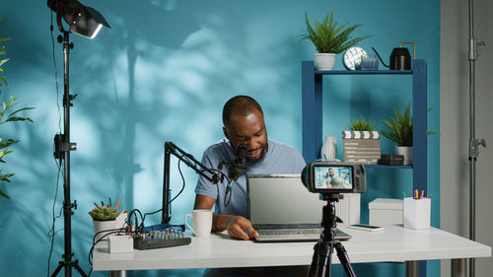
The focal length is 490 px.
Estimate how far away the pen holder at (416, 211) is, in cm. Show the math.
Opposite edges: (416, 199), (416, 229)
True size parallel to the image plane: about 13.9 cm
Size in the image = 229 - 199 = 30 px
Distance from the camera = focal length * true size / size in the image = 490 * 13.9 / 30 = 227.0 cm
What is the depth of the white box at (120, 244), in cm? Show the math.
Opposite edges: (108, 244), (133, 244)
True size parallel to the image plane: about 9.4 cm
Size in the image = 133 - 108 = 25 px
Distance from the camera = focal length * true size / size in the image = 490 * 9.4 / 25 = 184.2 cm
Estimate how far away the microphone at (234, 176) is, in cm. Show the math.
Opposite edges: (236, 149), (229, 202)
True size parallel to the image plane: about 22.2 cm
Size in the image = sqrt((236 - 229)^2 + (202 - 149)^2) = 53 px
Distance from the camera = focal length * true size / size in the image = 490 * 22.2 / 53 = 205.2 cm
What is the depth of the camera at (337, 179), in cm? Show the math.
Opposite edges: (301, 177), (366, 177)
True size parallel to the image plane: about 21.2 cm
Size in the image = 366 - 301 = 65 px
Distance from the camera = focal length * true size / size in the image = 490 * 21.2 / 65 = 159.8 cm
